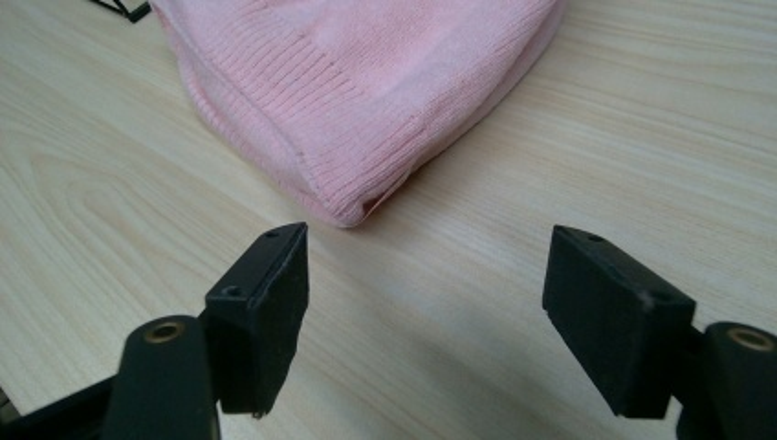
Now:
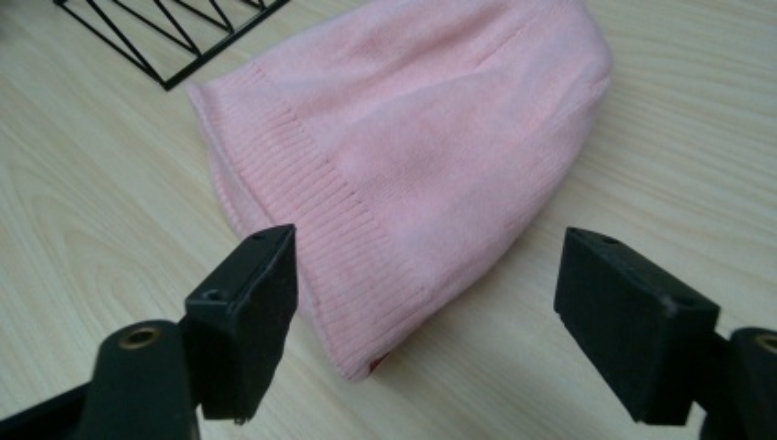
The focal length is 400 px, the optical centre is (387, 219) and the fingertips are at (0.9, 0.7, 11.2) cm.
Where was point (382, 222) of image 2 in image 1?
[365, 89]
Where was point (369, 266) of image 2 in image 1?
[354, 120]
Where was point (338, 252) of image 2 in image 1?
[321, 117]
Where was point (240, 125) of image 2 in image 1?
[209, 19]
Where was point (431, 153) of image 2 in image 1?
[411, 14]
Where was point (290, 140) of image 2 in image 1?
[262, 23]
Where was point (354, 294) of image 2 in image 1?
[340, 141]
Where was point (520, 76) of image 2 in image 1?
out of view
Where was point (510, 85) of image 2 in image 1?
out of view
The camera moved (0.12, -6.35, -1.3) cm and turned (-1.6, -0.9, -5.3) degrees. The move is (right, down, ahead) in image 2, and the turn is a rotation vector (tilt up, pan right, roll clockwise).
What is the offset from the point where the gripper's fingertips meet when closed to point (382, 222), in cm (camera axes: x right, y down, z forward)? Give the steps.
Match in image 1: (365, 89)
Lens distortion: small
Corrected for the turn = (365, 89) rotated by (1.6, 0.9, 5.3) degrees = (384, 75)
Disparity in y = 75 - 222 = -147 px
Pixels from centre = 75 - 219 = -144 px
Depth = (focal length × move down - pixels from centre × move ahead) / disparity = (400 × (-6.35) - (-144) × (-1.3)) / (-147) = (-2540 - 187.2) / (-147) = -2727.2 / (-147) = 18.6 cm
Right of the camera = (x - centre x) × depth / focal length = (382 - 387) × 18.6 / 400 = -0.2 cm
Down from the camera = (y - centre y) × depth / focal length = (222 - 219) × 18.6 / 400 = 0.1 cm
From the fingertips = (right, down, depth) - fingertips = (-0.2, 0.1, 18.6) - (0.9, 0.7, 11.2) = (-1.1, -0.6, 7.4) cm
Between the fingers? no
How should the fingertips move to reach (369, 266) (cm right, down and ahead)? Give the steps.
Match in image 1: (354, 120)
Lens distortion: small
Corrected for the turn = (354, 120) rotated by (1.6, 0.9, 5.3) degrees = (370, 106)
Disparity in y = 106 - 266 = -160 px
Pixels from centre = 106 - 219 = -113 px
Depth = (focal length × move down - pixels from centre × move ahead) / disparity = (400 × (-6.35) - (-113) × (-1.3)) / (-160) = (-2540 - 146.9) / (-160) = -2686.9 / (-160) = 16.8 cm
Right of the camera = (x - centre x) × depth / focal length = (369 - 387) × 16.8 / 400 = -0.8 cm
Down from the camera = (y - centre y) × depth / focal length = (266 - 219) × 16.8 / 400 = 2.0 cm
From the fingertips = (right, down, depth) - fingertips = (-0.8, 2.0, 16.8) - (0.9, 0.7, 11.2) = (-1.7, 1.3, 5.6) cm
Between the fingers? no
